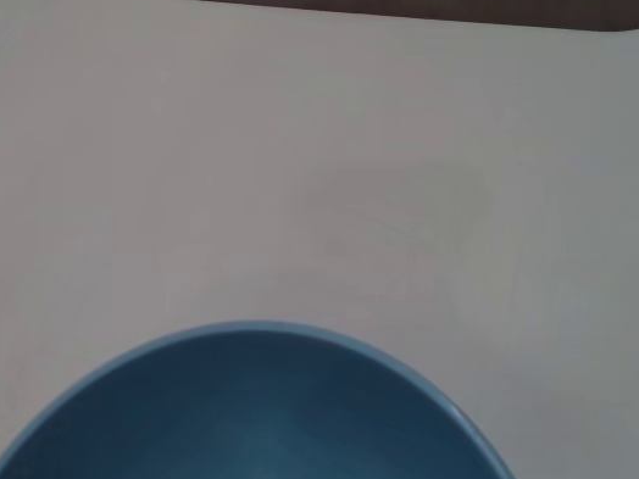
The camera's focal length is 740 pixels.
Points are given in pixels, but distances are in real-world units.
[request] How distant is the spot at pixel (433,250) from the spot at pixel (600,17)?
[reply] 22.4 centimetres.
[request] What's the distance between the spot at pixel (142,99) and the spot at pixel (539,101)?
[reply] 23.4 centimetres.
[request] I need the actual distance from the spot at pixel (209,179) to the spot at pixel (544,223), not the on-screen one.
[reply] 17.7 centimetres.
